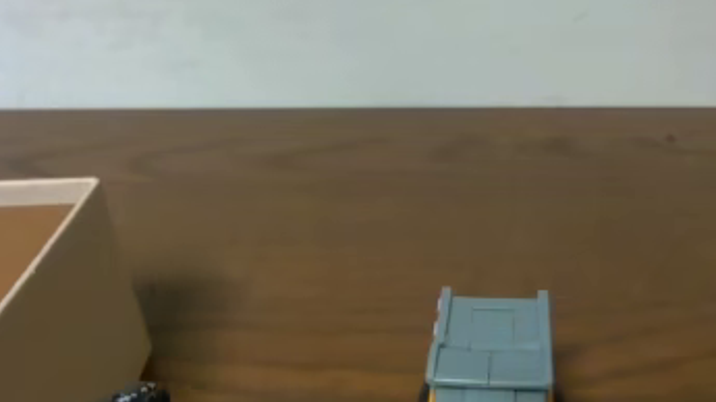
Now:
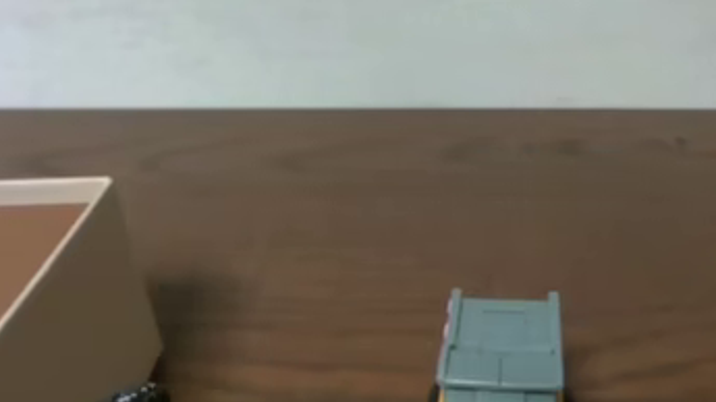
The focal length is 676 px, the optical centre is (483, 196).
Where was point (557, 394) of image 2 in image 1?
[546, 392]
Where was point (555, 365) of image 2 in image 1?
[544, 363]
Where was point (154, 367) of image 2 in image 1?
[144, 368]
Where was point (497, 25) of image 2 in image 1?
[487, 25]
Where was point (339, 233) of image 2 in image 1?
[329, 233]
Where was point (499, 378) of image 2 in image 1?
[488, 375]
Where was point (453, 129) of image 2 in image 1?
[444, 129]
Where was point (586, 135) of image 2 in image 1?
[576, 134]
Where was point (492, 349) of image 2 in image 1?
[482, 347]
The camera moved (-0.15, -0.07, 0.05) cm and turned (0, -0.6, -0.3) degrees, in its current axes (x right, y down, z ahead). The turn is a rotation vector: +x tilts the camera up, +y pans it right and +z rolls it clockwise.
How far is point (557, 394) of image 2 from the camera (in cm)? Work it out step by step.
Same point in image 1: (546, 392)
Lens distortion: small
With the camera's turn undone = (546, 392) rotated by (0, 0.6, 0.3) degrees = (552, 393)
Shift in x = 552 - 557 = -5 px, too small to triangulate
Depth ≈ 23.3 cm
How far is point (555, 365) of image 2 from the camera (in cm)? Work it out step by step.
Same point in image 1: (544, 363)
Lens distortion: small
With the camera's turn undone = (544, 363) rotated by (0, 0.6, 0.3) degrees = (550, 364)
Shift in x = 550 - 555 = -5 px, too small to triangulate
Depth ≈ 24.1 cm
